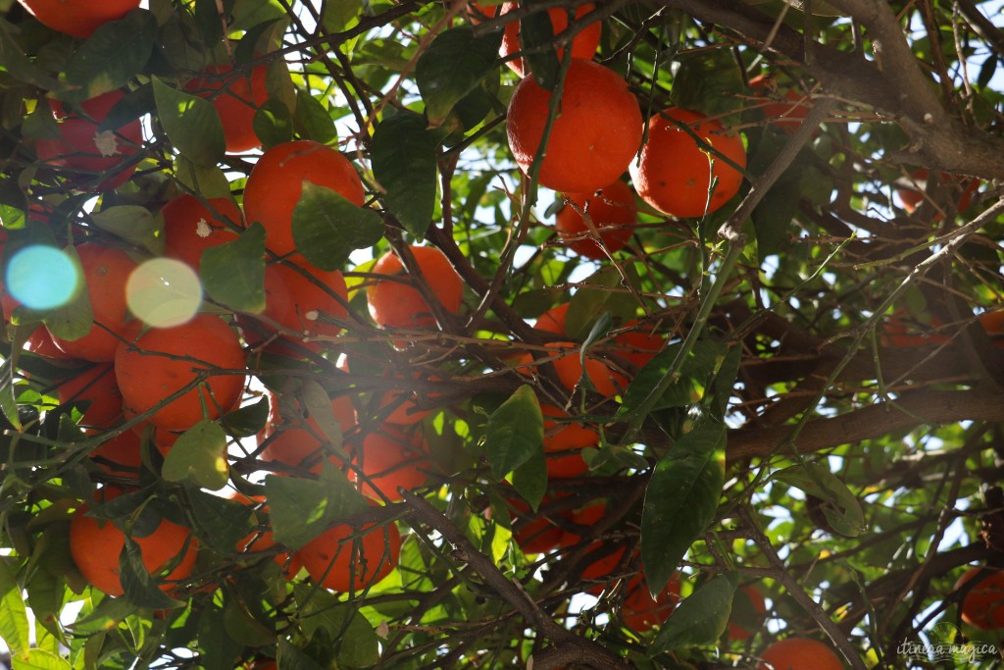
Query: I want to know how far the green leaf located at (681, 500) is from the camera. Give it in cm.
Result: Roughly 66.5 cm.
Query: Roughly how far is the orange fruit located at (577, 128) from the green leaf located at (681, 500) in the actual scene? Give it in cm.
Result: Roughly 22.2 cm.
Query: At what distance from the camera does the orange fruit located at (577, 128) appear? Give it in cm.
Result: Roughly 76.1 cm.
Query: Camera distance of the spot at pixel (705, 353)? Give it in cm.
Result: Roughly 71.3 cm.
Query: How far away from the viewer does the spot at pixel (376, 52) sit? Give it in cm.
Result: Roughly 97.1 cm.
